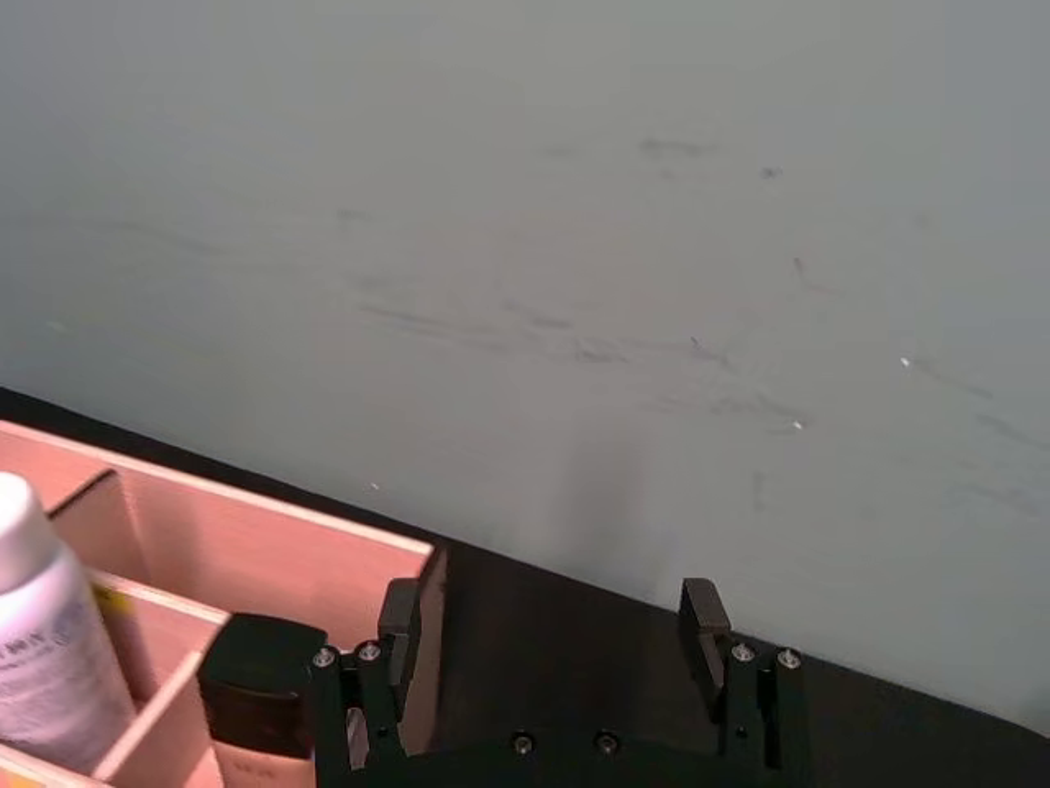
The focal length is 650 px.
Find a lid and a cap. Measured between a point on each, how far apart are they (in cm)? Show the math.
Lid: pixel (253, 673), depth ≈ 20.8 cm
Cap: pixel (30, 542), depth ≈ 20.5 cm
Difference across the image ≈ 8.3 cm
Depth difference = 20.8 - 20.5 = 0.3 cm
Total distance = √(difference across the image² + depth difference²) = √(8.3² + 0.3²) = 8.3 cm
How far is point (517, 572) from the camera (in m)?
0.447
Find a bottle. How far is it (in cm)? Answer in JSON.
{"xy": [68, 706], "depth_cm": 23.4}
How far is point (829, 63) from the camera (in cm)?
27.2
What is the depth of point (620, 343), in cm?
36.8
